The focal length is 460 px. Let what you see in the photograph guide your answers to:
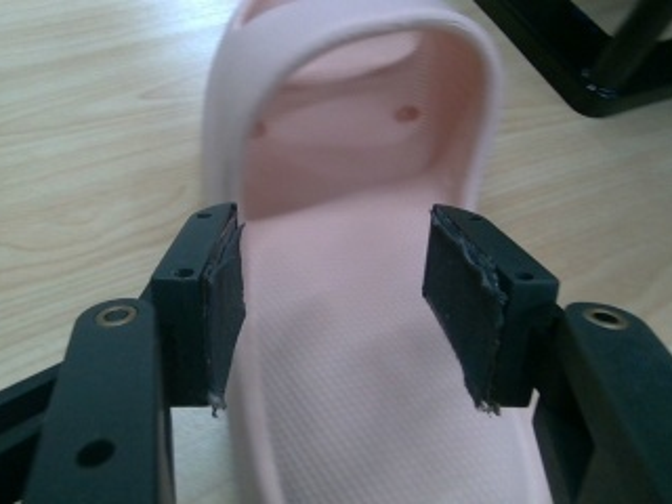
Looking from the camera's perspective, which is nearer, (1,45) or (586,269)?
(586,269)

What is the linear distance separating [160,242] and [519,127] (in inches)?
6.81

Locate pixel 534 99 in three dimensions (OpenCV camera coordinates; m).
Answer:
(0.098, -0.076, 0.233)

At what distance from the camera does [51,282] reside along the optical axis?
161 millimetres

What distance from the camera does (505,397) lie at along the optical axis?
0.288 feet

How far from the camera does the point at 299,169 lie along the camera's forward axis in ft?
0.60

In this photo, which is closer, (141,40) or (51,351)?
(51,351)

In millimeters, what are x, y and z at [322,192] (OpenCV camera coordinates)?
(-6, -24, 183)

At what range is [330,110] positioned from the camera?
0.19 metres

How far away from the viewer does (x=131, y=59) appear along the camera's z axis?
0.725ft

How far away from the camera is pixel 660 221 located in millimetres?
206

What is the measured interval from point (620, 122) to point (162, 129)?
0.723 ft

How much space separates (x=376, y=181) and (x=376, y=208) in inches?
0.51

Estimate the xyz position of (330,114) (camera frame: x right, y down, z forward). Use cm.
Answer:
(-0.2, -5.7, 18.9)

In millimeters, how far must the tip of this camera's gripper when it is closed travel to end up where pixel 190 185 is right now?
105

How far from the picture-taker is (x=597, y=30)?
9.72 inches

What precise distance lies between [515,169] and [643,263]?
6.4 centimetres

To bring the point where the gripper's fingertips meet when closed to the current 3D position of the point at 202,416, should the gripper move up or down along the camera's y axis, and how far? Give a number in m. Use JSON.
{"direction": "down", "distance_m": 0.047}

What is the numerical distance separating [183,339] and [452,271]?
58 millimetres

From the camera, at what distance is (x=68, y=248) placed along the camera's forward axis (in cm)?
16.9

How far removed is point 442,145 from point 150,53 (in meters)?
0.15

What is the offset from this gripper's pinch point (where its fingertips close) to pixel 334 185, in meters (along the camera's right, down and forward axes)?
(-0.003, -0.033, 0.072)

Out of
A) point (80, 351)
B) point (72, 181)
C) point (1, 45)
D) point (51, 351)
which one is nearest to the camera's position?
point (80, 351)

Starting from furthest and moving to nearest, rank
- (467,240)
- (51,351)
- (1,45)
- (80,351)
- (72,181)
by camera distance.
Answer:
(1,45)
(72,181)
(51,351)
(467,240)
(80,351)

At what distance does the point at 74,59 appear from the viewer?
0.717 feet

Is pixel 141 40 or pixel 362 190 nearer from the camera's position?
pixel 362 190

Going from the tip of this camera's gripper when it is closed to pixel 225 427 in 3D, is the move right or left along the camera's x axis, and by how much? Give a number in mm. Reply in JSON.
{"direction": "left", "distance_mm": 38}
